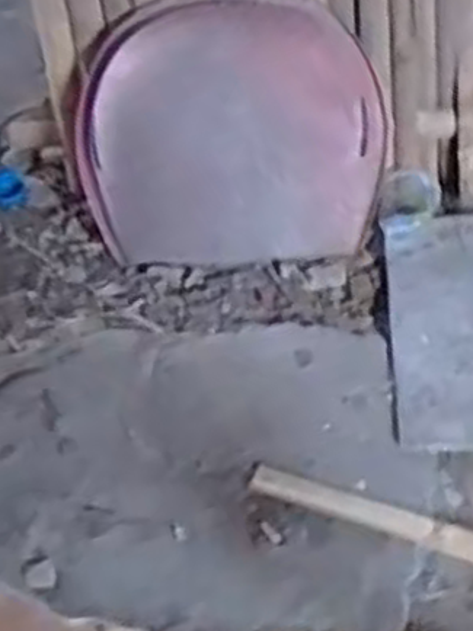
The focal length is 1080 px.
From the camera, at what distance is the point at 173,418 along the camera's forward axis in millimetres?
1396

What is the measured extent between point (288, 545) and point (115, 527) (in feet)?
0.67

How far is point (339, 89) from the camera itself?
1.53 meters

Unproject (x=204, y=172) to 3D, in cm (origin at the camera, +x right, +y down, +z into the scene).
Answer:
(-4.8, -21.4, 160.4)

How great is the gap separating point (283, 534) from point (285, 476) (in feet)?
0.24

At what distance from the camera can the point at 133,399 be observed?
144.0 cm

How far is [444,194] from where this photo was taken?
5.684 feet

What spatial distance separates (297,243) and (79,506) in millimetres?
515

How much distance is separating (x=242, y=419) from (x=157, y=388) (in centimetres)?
13.3

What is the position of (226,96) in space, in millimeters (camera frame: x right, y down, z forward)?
(-15, -317, 1545)

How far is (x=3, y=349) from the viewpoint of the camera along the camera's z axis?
1514 millimetres

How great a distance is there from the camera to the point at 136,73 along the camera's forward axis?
1554mm

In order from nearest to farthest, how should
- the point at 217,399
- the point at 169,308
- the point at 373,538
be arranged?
1. the point at 373,538
2. the point at 217,399
3. the point at 169,308

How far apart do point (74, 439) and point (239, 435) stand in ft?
0.68

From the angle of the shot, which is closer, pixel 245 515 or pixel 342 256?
pixel 245 515

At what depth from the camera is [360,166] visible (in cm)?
156.9

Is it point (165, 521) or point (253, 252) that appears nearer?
point (165, 521)

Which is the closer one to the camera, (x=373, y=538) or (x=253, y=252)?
(x=373, y=538)

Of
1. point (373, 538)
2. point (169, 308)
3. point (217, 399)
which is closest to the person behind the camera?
point (373, 538)

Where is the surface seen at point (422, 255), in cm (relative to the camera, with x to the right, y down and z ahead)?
(28.0, -9.1, 160.6)

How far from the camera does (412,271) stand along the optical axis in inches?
62.43

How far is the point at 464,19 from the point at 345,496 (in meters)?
0.71

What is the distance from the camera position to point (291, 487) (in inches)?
51.53
